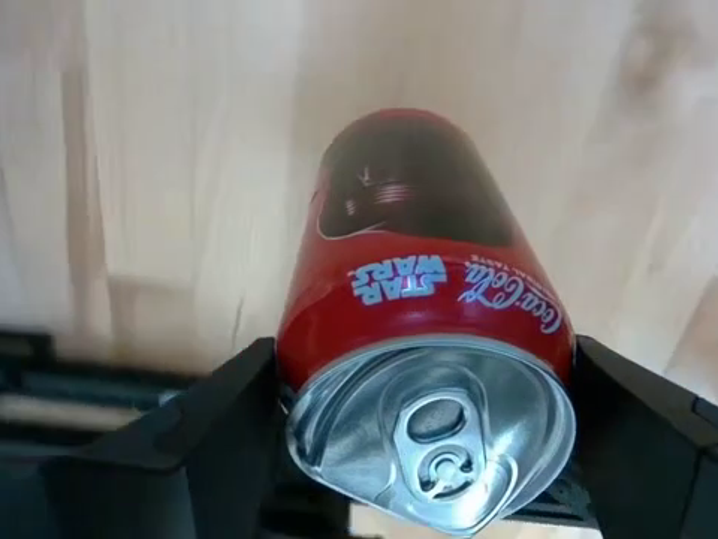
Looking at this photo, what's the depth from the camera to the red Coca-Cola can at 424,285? 7.9cm.
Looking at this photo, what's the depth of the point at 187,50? 22.0cm.
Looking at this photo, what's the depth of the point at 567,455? 8.8cm.
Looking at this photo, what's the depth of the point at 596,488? 8.0cm.
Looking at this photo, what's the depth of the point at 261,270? 26.9cm.
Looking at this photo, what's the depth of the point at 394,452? 8.5cm.
